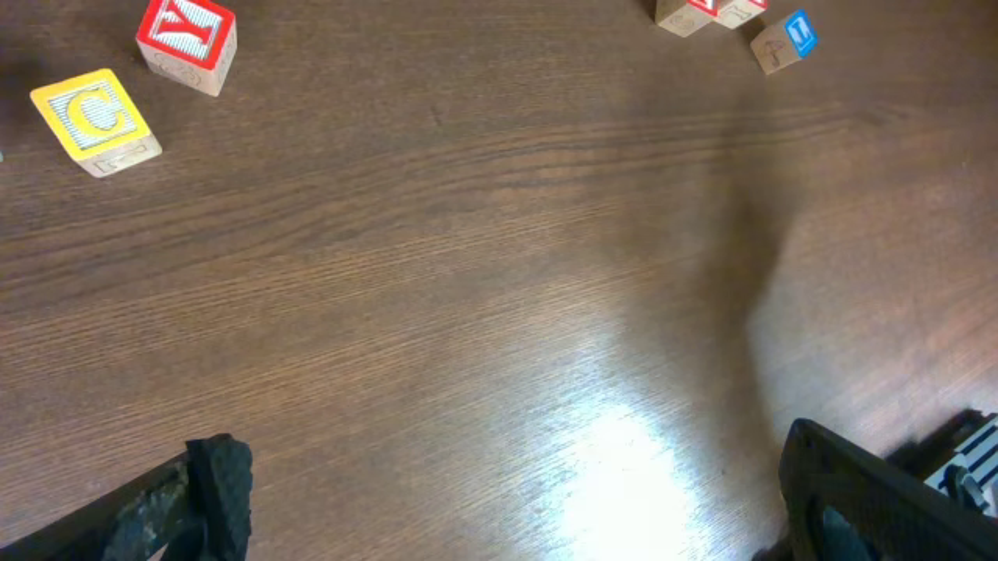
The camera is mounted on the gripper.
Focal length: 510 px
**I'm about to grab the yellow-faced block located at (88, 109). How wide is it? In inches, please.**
1.2

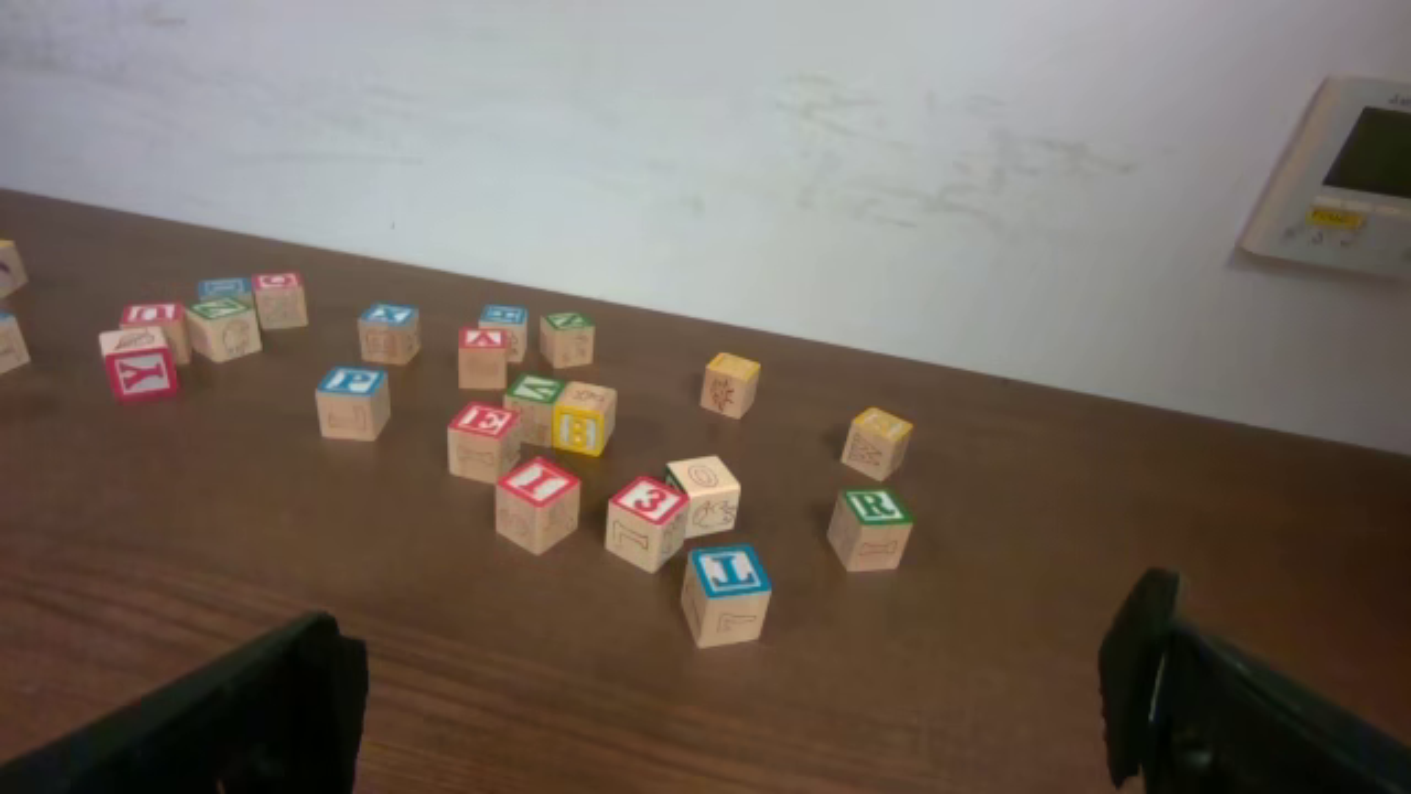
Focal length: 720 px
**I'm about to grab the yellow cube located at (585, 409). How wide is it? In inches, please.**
1.4

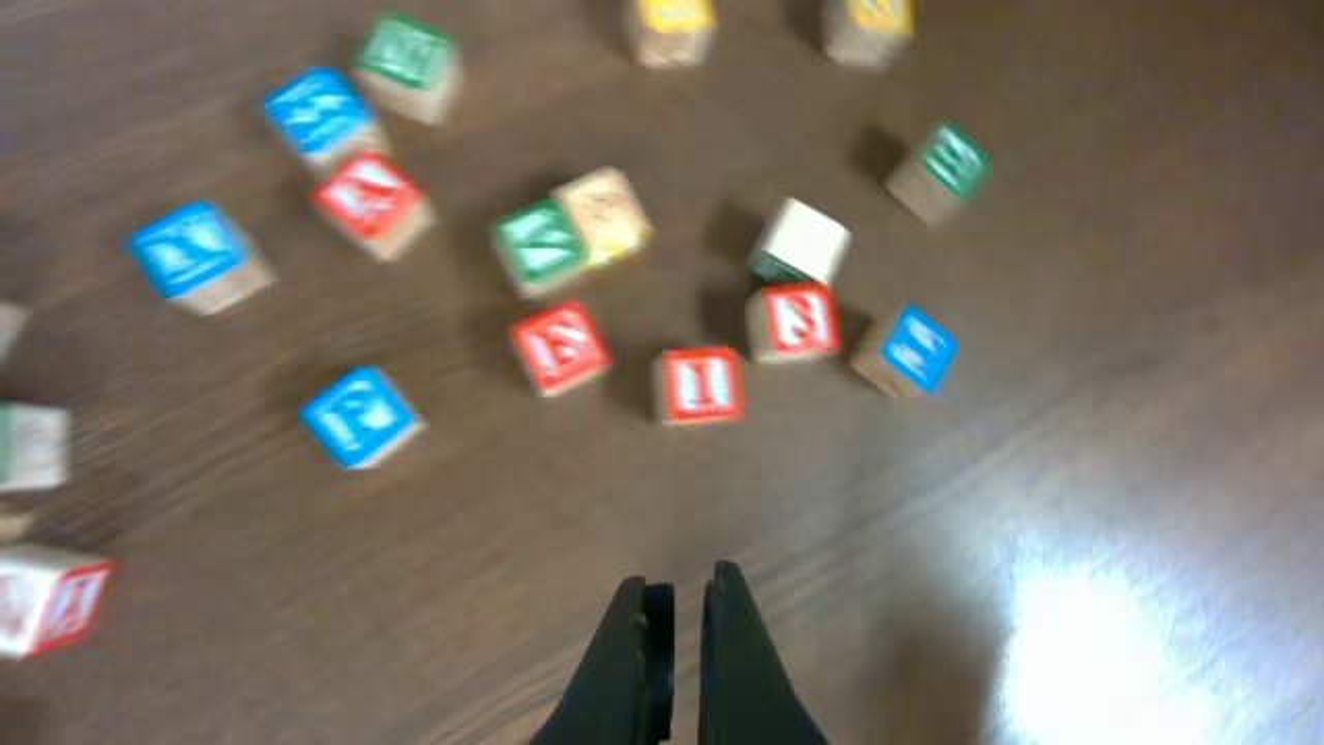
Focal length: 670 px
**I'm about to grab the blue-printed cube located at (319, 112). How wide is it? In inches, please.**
1.3

